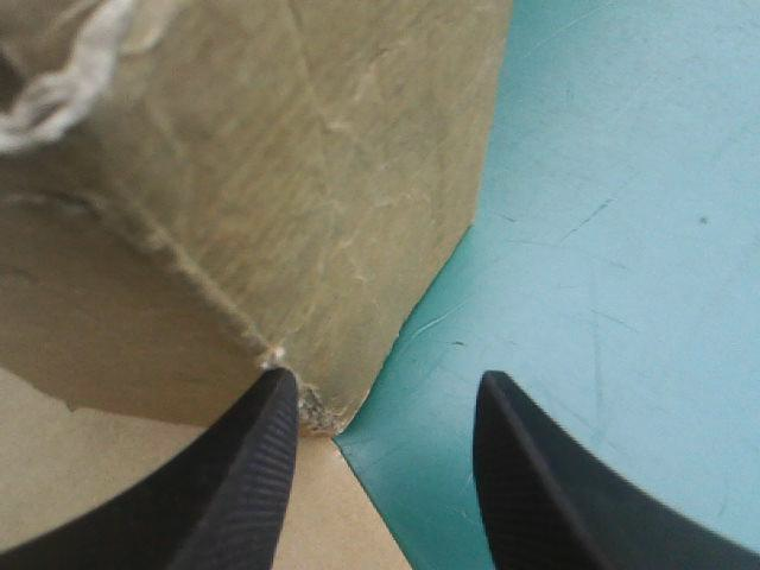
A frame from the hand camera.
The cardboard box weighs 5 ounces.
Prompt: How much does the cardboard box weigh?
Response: 5 ounces

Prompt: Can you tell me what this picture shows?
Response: A worn brown cardboard box sits partly on a tan surface and partly on a scuffed teal-green one, with two dark gripper fingers in front of it.

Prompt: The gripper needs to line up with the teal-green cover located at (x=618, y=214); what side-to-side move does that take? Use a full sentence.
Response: Taken left-right from the claw, the teal-green cover located at (x=618, y=214) is located 9.2 centimeters to the right.

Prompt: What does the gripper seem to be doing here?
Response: Reaching toward a cardboard box

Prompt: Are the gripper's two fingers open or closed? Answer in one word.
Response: Open

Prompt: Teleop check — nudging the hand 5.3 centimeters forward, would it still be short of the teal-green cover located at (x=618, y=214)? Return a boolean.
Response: True

